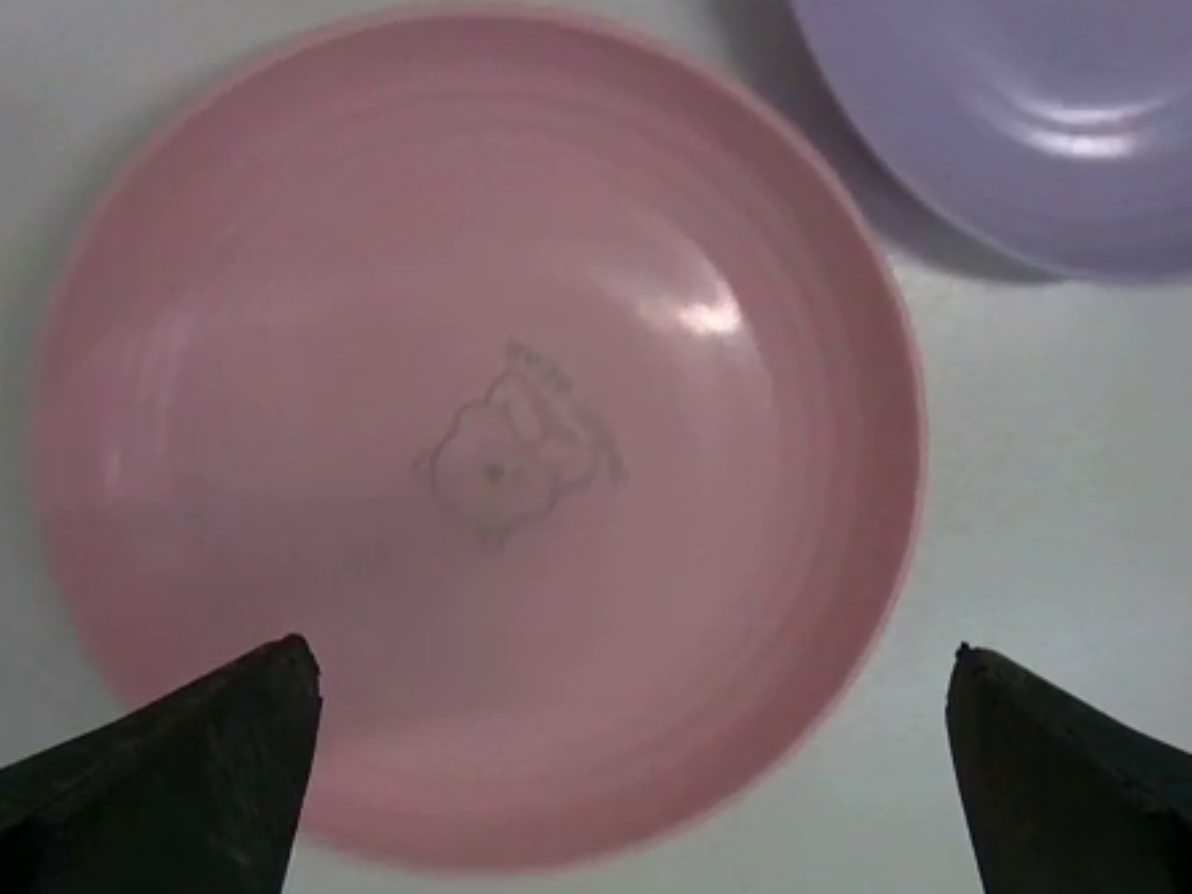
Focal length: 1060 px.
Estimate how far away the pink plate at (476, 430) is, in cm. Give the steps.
Actual size ~ 19.8 cm
Edge pixels: (124, 176), (843, 684)
Size in the image = sqrt((843 - 124)**2 + (684 - 176)**2) = 880 px
Distance from the camera = focal length * actual size / size in the image = 1060 * 19.8 / 880 = 23.9 cm
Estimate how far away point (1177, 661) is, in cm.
31.7
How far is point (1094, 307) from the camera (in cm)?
28.4
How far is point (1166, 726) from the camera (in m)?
0.322
